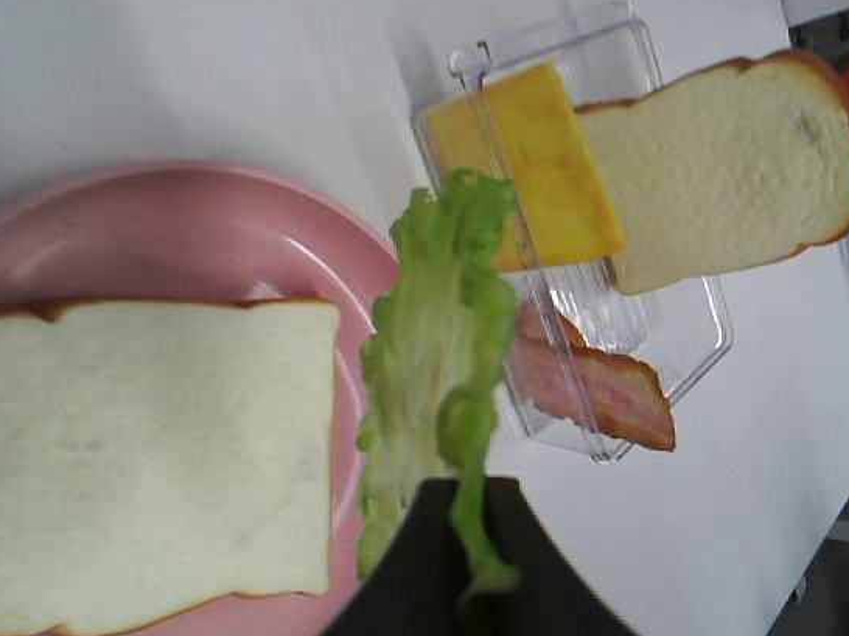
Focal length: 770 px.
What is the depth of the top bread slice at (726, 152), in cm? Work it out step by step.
Actual size ≈ 9.7 cm
Edges: (707, 69), (753, 264)
Size in the image = sqrt((753 - 707)^2 + (264 - 69)^2) = 200 px
Distance from the camera = focal length * actual size / size in the image = 770 * 9.7 / 200 = 37.3 cm
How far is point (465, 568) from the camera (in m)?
0.091
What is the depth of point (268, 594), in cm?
26.4
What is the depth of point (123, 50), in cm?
26.4
